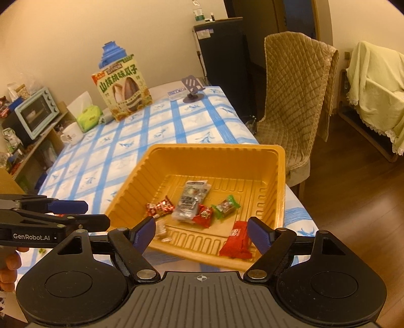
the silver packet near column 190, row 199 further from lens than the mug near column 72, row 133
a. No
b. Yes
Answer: a
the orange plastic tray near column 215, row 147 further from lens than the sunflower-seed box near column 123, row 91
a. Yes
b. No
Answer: b
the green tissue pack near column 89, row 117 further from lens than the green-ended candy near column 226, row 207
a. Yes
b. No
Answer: a
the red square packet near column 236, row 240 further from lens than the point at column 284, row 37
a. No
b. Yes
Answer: a
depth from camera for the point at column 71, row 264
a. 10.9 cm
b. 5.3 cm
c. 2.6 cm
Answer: b
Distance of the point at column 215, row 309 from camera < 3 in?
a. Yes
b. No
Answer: a
